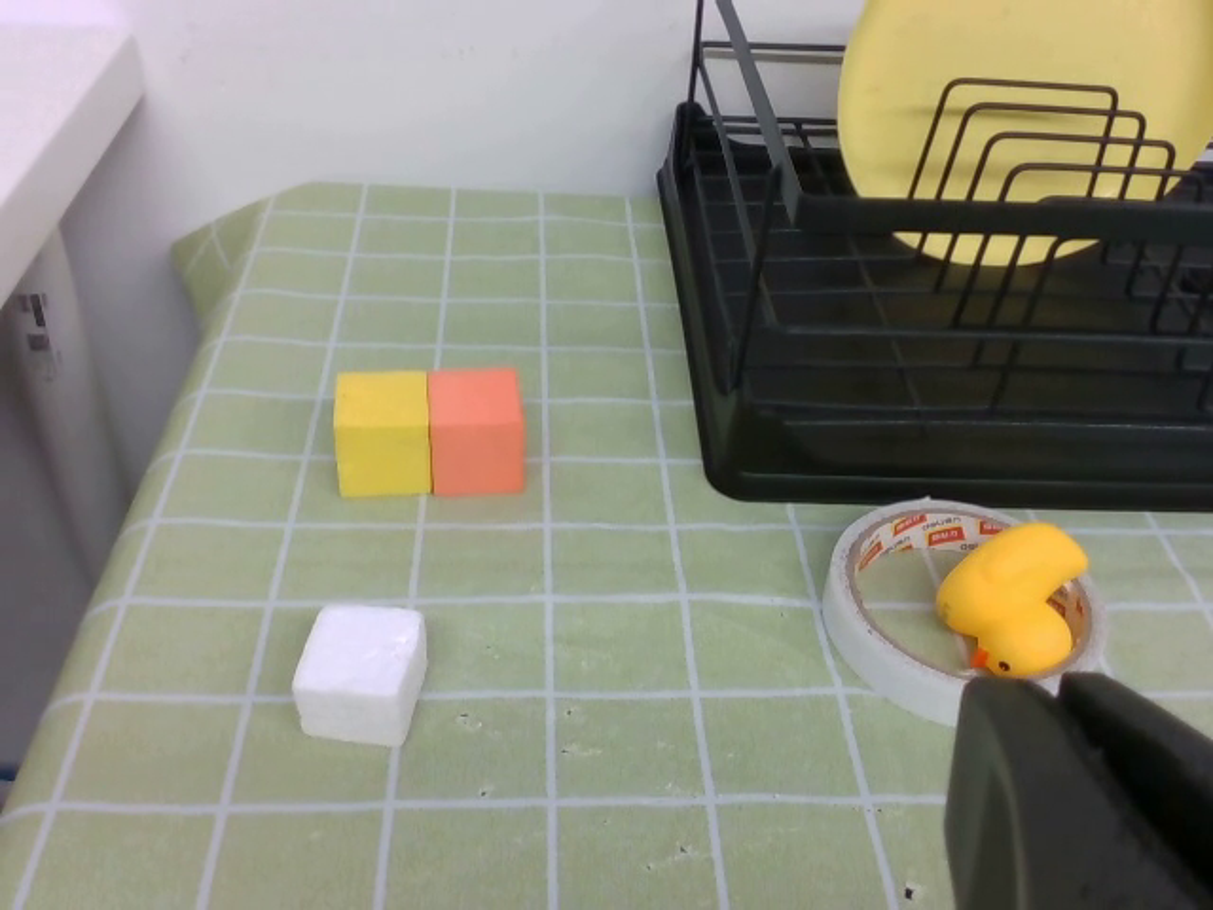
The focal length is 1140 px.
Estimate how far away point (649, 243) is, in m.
0.65
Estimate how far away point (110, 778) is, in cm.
36.4
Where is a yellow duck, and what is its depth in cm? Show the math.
Pixel: (1013, 596)
Edge pixels: (971, 640), (1086, 560)
Apparent size = √((1086 − 971)² + (640 − 560)²) = 140 px
Actual size ≈ 4.9 cm
Depth = focal length × actual size ÷ apparent size = 1140 × 4.9 ÷ 140 = 39.9 cm
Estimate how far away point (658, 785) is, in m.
0.37
